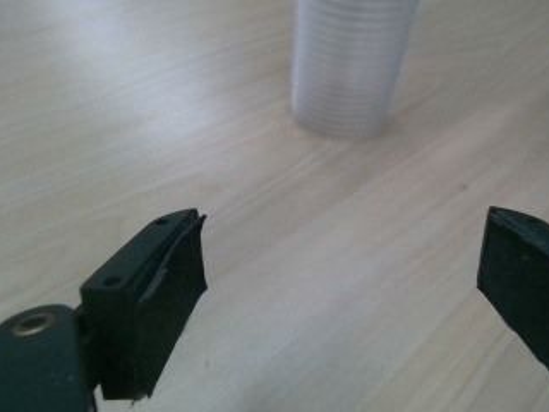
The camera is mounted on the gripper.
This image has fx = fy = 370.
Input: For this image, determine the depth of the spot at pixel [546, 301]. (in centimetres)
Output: It's roughly 7.0 cm from the lens.
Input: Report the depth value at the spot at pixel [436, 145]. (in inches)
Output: Around 9.7 in.
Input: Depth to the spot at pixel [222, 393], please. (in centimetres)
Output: 14.9 cm, roughly.
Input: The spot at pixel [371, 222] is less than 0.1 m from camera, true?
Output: Nope
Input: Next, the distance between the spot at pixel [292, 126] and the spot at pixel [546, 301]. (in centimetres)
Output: About 20.5 cm apart.
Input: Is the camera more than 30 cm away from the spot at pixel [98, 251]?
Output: Nope
